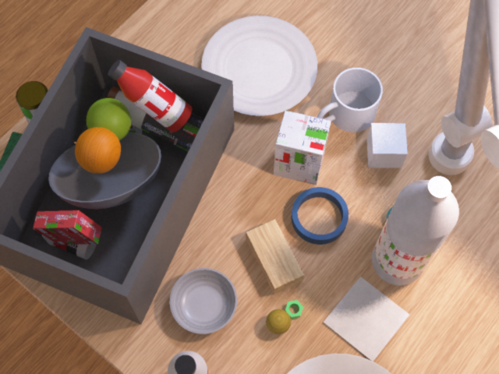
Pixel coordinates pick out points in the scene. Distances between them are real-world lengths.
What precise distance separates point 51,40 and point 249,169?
4.088 feet

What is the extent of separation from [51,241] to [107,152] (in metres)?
0.184

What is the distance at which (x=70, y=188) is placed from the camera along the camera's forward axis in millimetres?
1318

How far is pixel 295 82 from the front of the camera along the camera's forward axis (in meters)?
1.453

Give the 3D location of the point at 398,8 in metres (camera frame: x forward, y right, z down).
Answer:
(1.527, 0.282, -0.340)

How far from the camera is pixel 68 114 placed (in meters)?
1.336

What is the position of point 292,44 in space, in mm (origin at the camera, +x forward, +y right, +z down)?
(1483, 80, -264)

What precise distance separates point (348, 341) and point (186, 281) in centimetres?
27.5

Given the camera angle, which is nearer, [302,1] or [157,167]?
[157,167]

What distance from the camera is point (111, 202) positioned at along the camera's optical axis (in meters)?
1.234

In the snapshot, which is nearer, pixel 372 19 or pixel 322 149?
pixel 322 149

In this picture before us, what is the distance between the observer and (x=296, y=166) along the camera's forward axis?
1.335 metres

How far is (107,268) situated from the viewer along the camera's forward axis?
1.323 m

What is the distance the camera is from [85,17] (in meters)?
2.445

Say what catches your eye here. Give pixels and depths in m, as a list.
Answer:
- bowl (111,182): 1.331 m
- tile (366,319): 1.289 m

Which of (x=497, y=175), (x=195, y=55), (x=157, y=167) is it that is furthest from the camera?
(x=195, y=55)

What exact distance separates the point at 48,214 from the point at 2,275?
38.38 inches

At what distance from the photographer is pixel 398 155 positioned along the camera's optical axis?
135.0 cm
